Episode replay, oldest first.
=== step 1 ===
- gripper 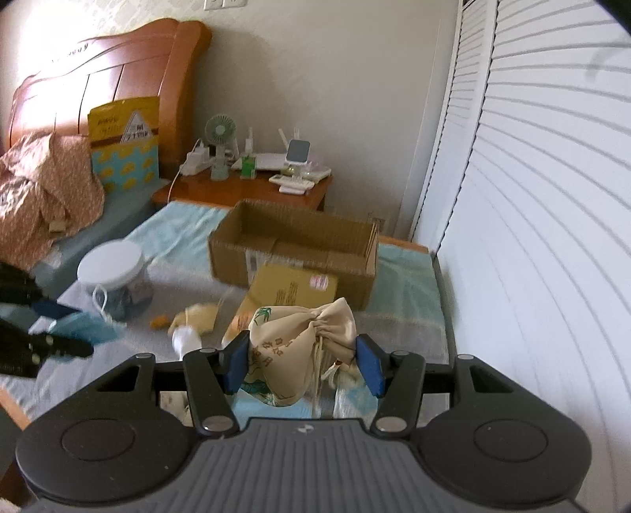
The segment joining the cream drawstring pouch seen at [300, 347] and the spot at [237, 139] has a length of 42.5 inches.
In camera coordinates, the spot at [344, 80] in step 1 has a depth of 33.0 inches.
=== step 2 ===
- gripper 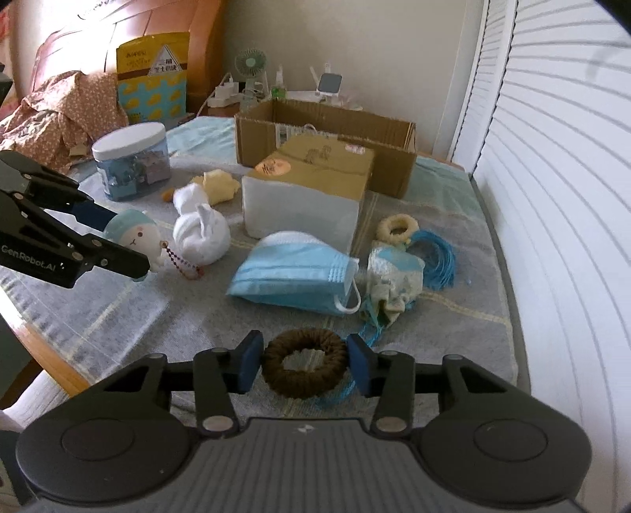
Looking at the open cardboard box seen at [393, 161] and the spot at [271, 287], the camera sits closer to the spot at [271, 287].
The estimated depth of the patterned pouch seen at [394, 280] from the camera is 7.7 inches.
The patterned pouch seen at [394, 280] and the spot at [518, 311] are 6.0 inches apart.
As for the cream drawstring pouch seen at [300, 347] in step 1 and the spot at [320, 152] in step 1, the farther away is the spot at [320, 152] in step 1.
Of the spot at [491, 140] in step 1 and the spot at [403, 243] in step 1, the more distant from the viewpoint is the spot at [403, 243] in step 1.
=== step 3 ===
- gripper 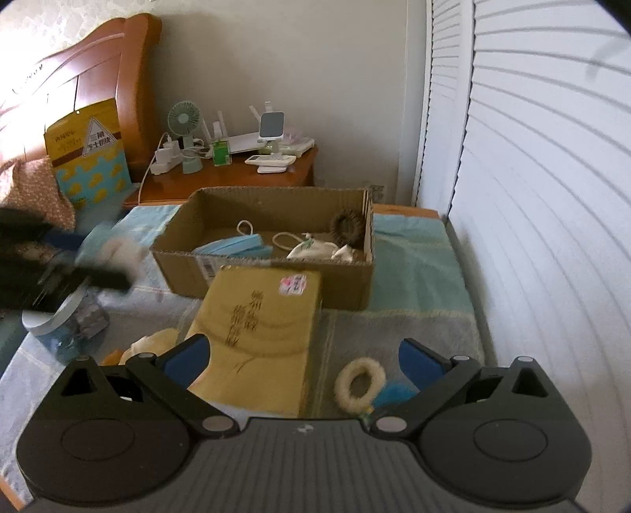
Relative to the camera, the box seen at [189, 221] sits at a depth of 13.8 inches.
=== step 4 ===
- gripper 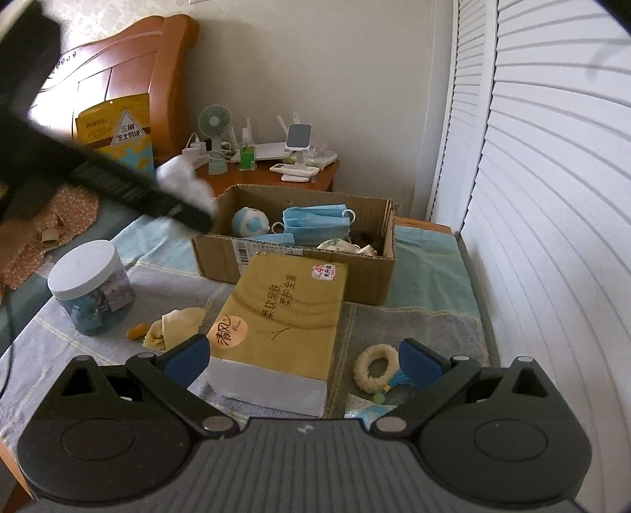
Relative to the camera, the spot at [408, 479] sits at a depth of 1.5 inches.
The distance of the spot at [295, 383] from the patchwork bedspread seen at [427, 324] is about 6.5 inches.
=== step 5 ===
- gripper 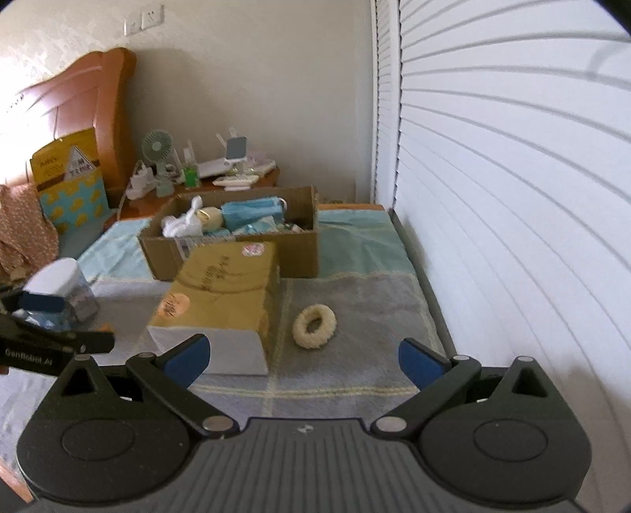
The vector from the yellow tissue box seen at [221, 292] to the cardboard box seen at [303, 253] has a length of 4.6 inches.
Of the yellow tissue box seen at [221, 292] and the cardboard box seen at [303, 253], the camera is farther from the cardboard box.
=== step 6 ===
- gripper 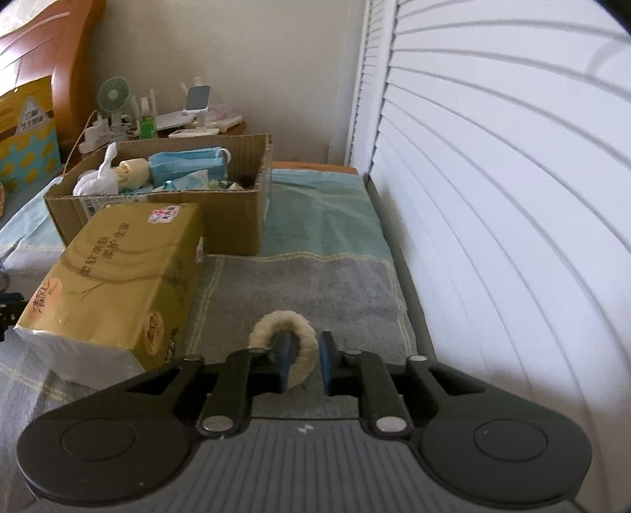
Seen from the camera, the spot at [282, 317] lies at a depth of 5.3 inches.
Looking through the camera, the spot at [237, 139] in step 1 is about 40.6 inches away.
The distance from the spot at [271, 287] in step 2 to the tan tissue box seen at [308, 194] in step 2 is 3.1 inches.
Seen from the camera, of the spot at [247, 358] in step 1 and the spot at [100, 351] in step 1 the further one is the spot at [100, 351] in step 1.
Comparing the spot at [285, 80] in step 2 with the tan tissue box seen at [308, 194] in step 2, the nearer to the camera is the tan tissue box seen at [308, 194] in step 2.
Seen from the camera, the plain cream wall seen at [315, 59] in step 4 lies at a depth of 30.3 inches.
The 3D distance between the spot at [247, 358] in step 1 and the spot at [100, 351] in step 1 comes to 11.4 inches.
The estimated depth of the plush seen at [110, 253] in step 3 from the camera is 5.9 inches.
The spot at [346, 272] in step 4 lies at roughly 10.6 inches from the camera.
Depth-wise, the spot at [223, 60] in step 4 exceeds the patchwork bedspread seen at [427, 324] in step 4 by 20.7 inches.
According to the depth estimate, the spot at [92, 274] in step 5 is 15.4 inches from the camera.
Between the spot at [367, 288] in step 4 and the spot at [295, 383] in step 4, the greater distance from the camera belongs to the spot at [367, 288] in step 4.
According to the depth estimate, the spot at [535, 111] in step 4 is 8.2 inches from the camera.
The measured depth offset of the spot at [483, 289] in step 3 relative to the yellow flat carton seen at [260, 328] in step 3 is 3.5 inches.
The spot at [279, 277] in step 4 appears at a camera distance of 10.2 inches.
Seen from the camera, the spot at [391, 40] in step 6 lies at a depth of 11.6 inches.
